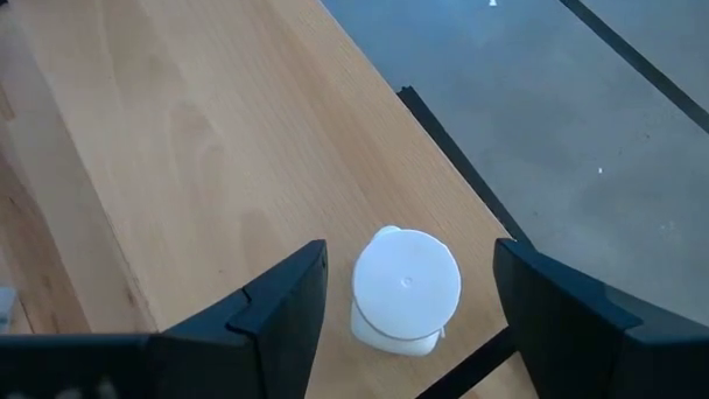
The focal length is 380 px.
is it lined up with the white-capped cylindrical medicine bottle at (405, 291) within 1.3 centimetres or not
no
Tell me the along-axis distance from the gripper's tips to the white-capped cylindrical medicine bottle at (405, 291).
0.018 metres
